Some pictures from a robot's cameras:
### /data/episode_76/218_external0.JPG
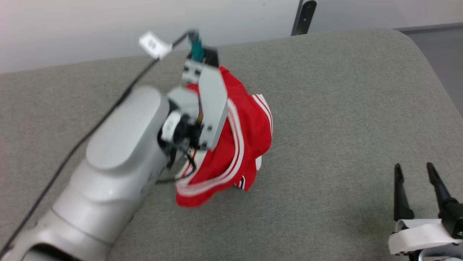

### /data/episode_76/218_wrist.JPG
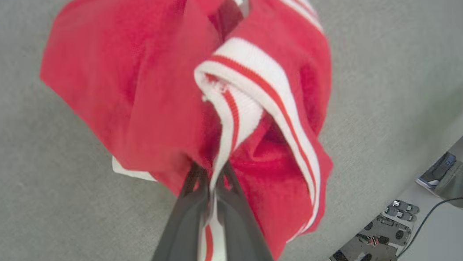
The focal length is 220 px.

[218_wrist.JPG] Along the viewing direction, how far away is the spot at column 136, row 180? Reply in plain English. The estimated depth of the spot at column 136, row 180 from the camera is 0.197m.
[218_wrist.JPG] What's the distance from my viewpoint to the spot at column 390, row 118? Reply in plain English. The z-distance from the camera to the spot at column 390, row 118 is 0.277m.
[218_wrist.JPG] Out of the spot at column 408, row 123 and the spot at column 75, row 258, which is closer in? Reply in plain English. Of the spot at column 408, row 123 and the spot at column 75, row 258, the one in front from the camera's view is the spot at column 75, row 258.
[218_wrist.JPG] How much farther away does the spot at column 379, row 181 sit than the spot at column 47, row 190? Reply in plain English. The spot at column 379, row 181 is more remote from the camera than the spot at column 47, row 190 by 0.112m.
